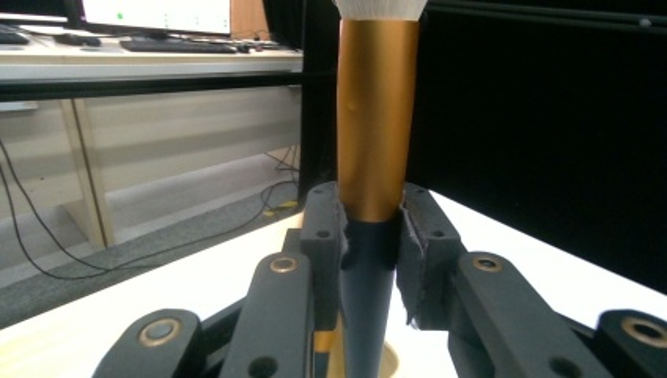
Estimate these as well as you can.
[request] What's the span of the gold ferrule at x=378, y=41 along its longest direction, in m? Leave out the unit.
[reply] 0.048
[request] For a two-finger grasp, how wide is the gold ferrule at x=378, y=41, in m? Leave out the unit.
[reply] 0.018
